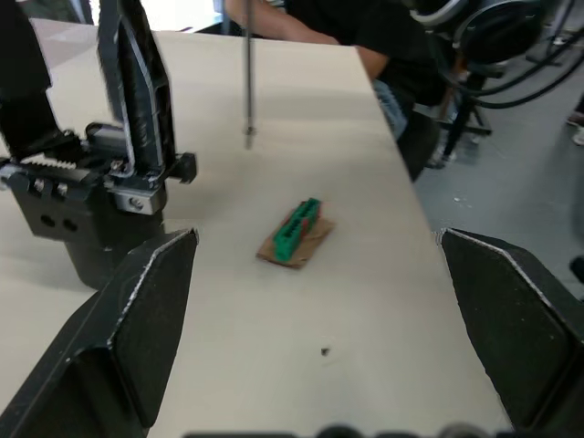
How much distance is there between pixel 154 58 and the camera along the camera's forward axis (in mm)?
120

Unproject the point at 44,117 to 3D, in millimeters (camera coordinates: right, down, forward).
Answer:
(-104, -42, 147)

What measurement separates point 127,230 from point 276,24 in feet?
2.529

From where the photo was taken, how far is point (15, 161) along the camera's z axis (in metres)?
0.140

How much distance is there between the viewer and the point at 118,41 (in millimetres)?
109

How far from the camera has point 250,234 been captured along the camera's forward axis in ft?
0.699

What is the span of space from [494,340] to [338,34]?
87.0cm

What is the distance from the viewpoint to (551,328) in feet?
0.199

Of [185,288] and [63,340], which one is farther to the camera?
[185,288]

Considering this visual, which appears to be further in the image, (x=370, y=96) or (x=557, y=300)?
(x=370, y=96)

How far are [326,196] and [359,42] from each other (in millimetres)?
680

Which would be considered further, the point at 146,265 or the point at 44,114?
the point at 44,114

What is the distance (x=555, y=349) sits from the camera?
6.0 cm

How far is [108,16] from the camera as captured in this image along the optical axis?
0.351ft

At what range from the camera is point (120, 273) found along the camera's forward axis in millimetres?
70

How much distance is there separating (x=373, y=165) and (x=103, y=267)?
211 millimetres

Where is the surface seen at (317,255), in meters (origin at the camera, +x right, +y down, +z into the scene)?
(0.014, 0.022, 0.203)

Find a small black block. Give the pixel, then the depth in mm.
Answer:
[325,351], 156 mm
